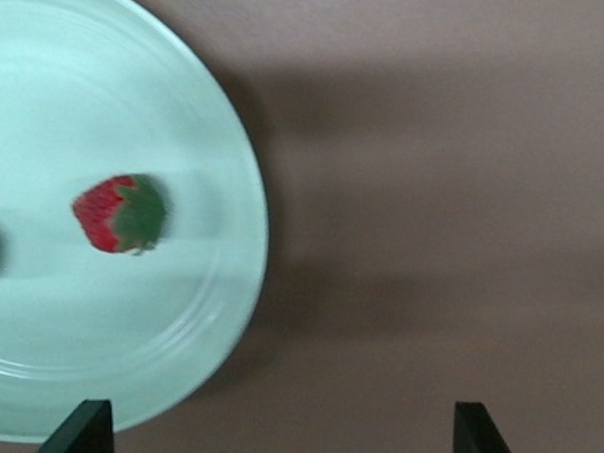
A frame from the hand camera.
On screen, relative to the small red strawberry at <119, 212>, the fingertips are lower.
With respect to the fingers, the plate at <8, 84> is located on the left.
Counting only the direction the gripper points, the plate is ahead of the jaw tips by 7 centimetres.
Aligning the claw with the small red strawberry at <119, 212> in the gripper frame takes 7 centimetres left and 5 centimetres up.
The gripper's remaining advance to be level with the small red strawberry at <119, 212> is 6 centimetres.
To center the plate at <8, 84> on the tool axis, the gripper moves 11 centimetres left and 10 centimetres up.
